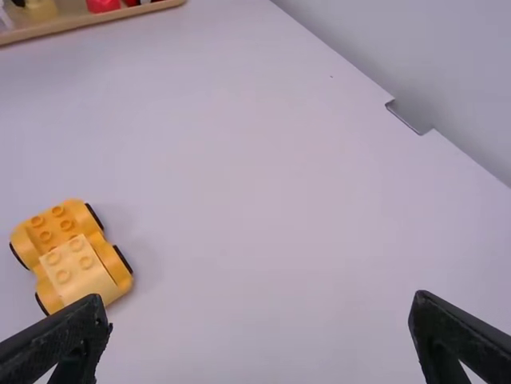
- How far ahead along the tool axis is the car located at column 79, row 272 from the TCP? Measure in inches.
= 3.7
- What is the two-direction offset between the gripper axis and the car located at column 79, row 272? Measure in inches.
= 4.7 to the left; 2.6 down
